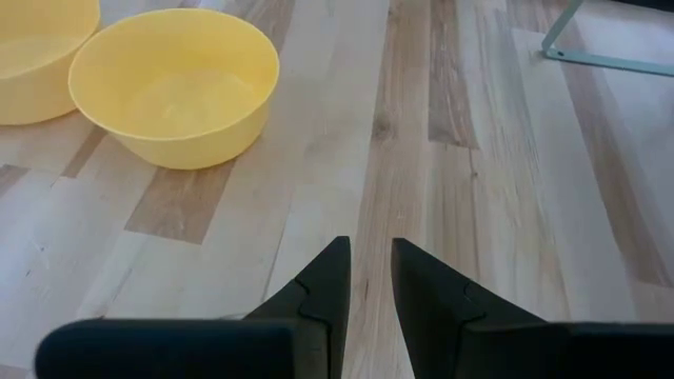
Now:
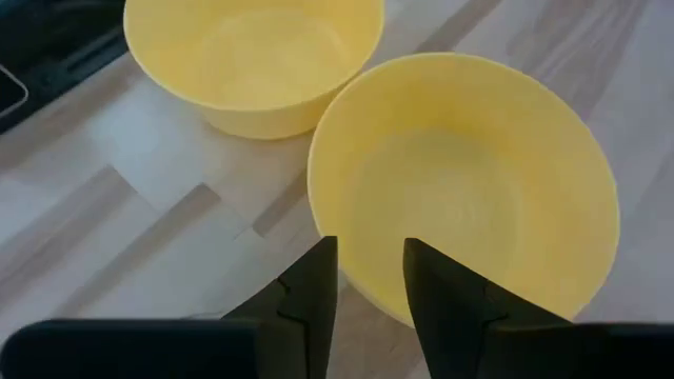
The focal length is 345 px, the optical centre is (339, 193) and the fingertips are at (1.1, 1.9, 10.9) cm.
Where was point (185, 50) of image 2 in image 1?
out of view
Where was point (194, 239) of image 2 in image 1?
[12, 201]
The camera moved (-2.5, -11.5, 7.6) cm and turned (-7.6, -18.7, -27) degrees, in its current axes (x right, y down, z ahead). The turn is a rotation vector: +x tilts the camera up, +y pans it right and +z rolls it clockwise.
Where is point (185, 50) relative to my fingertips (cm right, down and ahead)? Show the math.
In image 1: out of view, so can't triangulate
Depth by eye ≈ 17.5 cm
Right of the camera ≈ -7.9 cm
Down from the camera ≈ -7.4 cm
Offset = (right, down, depth) - fingertips = (-7.9, -7.4, 17.5) - (1.1, 1.9, 10.9) = (-9.0, -9.3, 6.6) cm
Would the fingertips close on that exact spot? no
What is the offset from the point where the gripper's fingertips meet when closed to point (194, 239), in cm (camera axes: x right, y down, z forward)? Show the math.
In image 1: (12, 201)
Lens distortion: small
Corrected for the turn = (12, 201) rotated by (7.6, 18.7, 27) degrees = (205, 58)
Shift in y = 58 - 239 = -181 px
Pixels from centre = 58 - 193 = -135 px
Depth = (focal length × move down - pixels from centre × move ahead) / shift = (345 × (-11.5) - (-135) × 7.6) / (-181) = (-3967.5 - (-1026)) / (-181) = -2941.5 / (-181) = 16.3 cm
Right of the camera = (x - centre x) × depth / focal length = (194 - 339) × 16.3 / 345 = -6.9 cm
Down from the camera = (y - centre y) × depth / focal length = (239 - 193) × 16.3 / 345 = 2.2 cm
Offset = (right, down, depth) - fingertips = (-6.9, 2.2, 16.3) - (1.1, 1.9, 10.9) = (-8.0, 0.3, 5.4) cm
Would the fingertips close on that exact spot? no
